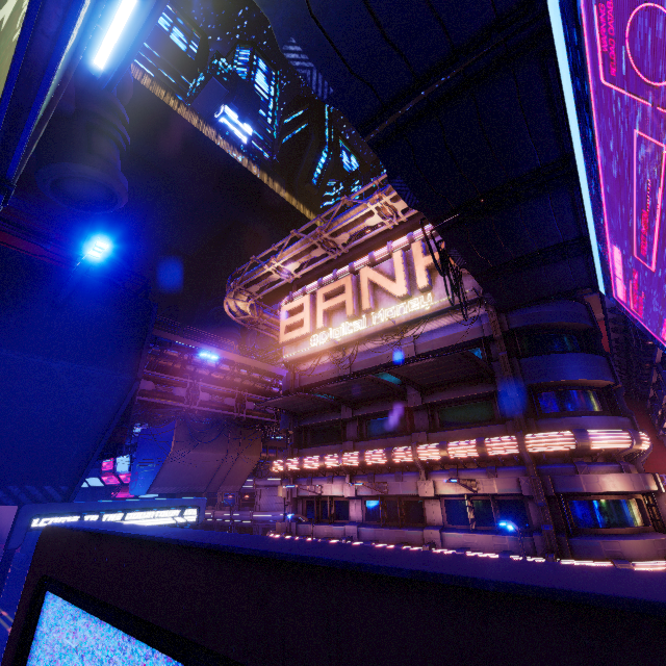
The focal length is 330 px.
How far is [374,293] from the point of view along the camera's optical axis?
2272 cm

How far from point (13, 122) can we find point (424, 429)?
19.3 m

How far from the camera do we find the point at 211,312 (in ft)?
250

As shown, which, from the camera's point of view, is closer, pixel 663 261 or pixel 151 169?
pixel 663 261

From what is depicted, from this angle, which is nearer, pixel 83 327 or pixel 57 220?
pixel 83 327

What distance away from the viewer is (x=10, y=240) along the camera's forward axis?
2296 inches

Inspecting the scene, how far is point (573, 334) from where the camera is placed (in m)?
17.5

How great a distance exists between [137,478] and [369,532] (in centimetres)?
2458

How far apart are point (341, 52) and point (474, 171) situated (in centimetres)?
491

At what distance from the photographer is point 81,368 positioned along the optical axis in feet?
30.4

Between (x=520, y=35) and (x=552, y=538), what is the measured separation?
654 inches

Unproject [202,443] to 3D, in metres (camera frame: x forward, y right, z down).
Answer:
(29.28, -11.48, 9.75)

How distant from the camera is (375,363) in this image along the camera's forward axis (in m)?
22.2

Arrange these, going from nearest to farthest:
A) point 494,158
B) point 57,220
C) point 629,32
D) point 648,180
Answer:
1. point 629,32
2. point 648,180
3. point 494,158
4. point 57,220

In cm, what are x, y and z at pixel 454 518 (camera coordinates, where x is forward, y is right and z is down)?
(1689, 615, 942)

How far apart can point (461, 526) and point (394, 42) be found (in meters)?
18.9

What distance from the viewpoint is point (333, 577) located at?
2.62 feet

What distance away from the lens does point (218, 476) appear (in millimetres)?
34219

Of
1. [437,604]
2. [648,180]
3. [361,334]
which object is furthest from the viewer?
[361,334]

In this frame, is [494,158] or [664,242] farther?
[494,158]

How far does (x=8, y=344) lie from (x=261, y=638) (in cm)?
1074

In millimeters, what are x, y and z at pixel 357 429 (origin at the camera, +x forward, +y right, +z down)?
(21969, 1613, 6350)

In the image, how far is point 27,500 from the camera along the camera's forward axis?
10.0 m
